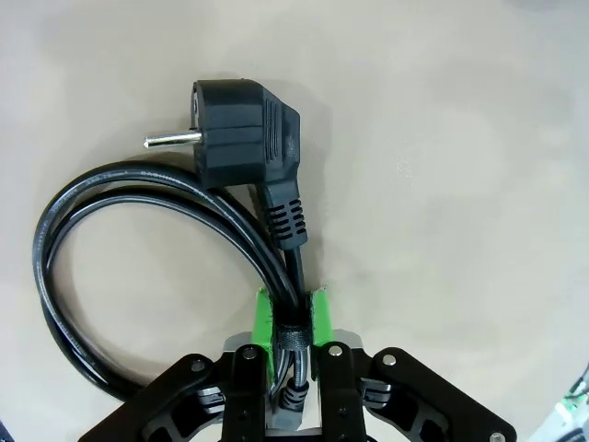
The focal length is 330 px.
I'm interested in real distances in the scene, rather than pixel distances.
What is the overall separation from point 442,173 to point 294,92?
0.07 m

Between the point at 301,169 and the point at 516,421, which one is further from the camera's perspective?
the point at 516,421

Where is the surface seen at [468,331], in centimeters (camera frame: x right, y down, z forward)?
(10.6, 6.4, 17.6)

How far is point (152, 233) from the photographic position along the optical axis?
0.461 ft

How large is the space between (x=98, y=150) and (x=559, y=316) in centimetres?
30.1

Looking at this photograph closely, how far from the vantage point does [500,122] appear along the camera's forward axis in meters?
0.13

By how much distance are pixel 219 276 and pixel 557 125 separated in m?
0.19

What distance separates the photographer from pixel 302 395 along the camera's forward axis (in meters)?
0.15

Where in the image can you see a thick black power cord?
[184, 189]

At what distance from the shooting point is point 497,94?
125 millimetres

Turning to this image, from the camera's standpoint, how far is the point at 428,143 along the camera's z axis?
0.435 feet

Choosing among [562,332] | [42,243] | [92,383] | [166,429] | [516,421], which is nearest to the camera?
[166,429]

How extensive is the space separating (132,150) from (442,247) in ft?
0.49

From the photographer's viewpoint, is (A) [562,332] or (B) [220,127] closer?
(B) [220,127]

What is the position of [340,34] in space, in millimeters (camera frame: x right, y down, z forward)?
(18, -75, 115)

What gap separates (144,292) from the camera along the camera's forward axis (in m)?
0.15

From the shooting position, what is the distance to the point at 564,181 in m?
0.14

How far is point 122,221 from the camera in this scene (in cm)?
13.8

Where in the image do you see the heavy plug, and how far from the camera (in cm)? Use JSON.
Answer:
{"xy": [244, 124], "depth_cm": 9.8}
